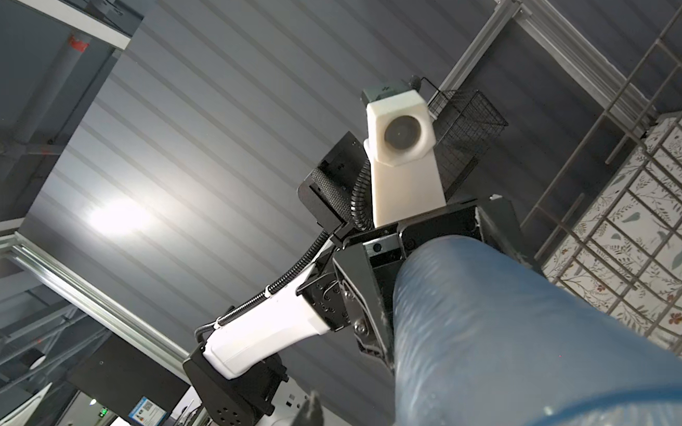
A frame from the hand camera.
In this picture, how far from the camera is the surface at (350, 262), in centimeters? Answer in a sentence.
From where the picture was taken, the surface at (350, 262) is about 19.4 centimeters away.

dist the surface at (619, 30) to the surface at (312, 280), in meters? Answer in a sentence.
distance from the surface at (619, 30) to the surface at (312, 280) is roughly 0.689 meters

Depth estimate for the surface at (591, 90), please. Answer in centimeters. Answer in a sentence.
The surface at (591, 90) lies at roughly 70.1 centimeters from the camera.

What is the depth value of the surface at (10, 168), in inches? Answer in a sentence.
Seen from the camera, the surface at (10, 168) lies at a depth of 96.2 inches.

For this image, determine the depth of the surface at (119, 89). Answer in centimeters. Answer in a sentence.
Looking through the camera, the surface at (119, 89) is about 75.8 centimeters away.

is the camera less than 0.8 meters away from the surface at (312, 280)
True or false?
true

